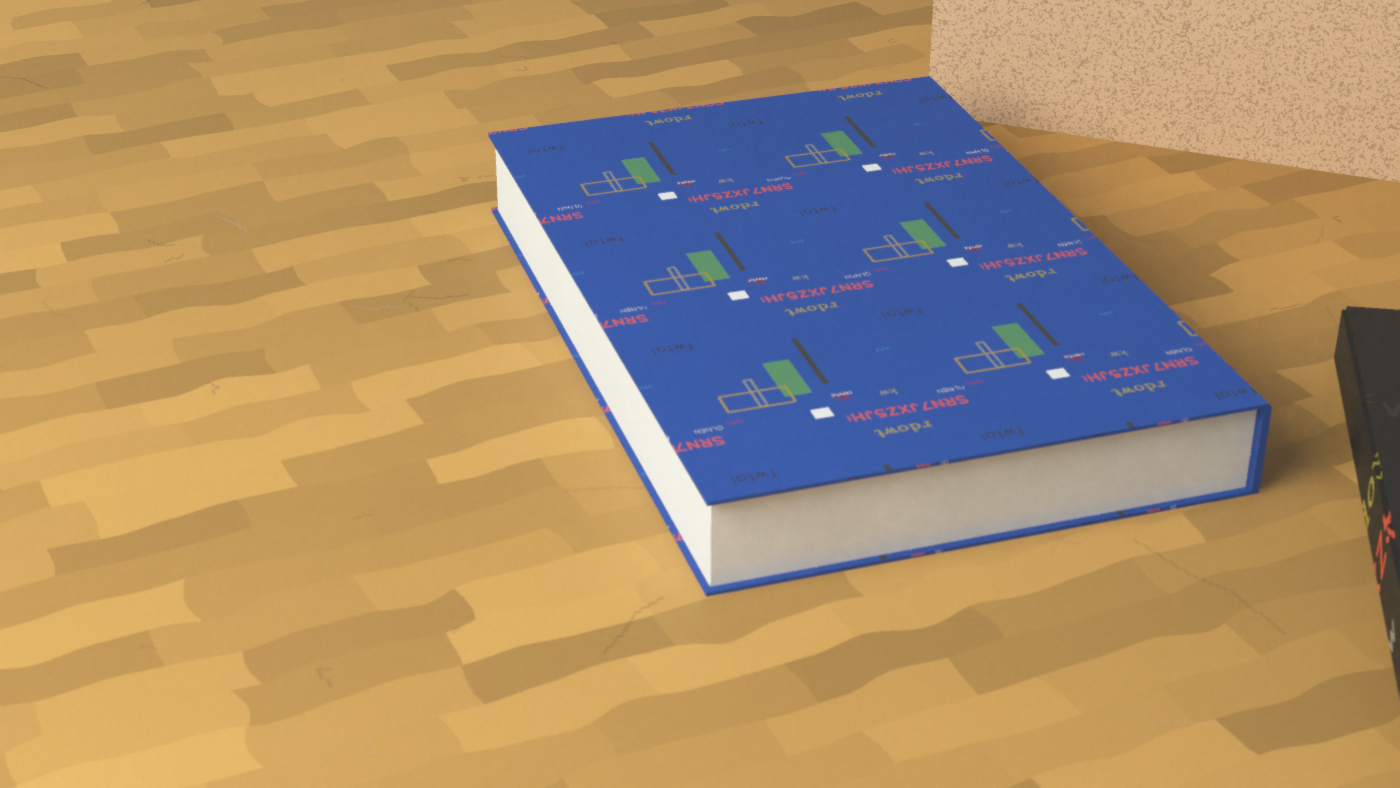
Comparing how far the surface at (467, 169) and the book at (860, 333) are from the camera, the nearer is the book at (860, 333).
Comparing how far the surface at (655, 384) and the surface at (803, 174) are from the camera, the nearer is the surface at (655, 384).
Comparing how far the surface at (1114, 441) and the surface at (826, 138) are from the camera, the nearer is the surface at (1114, 441).
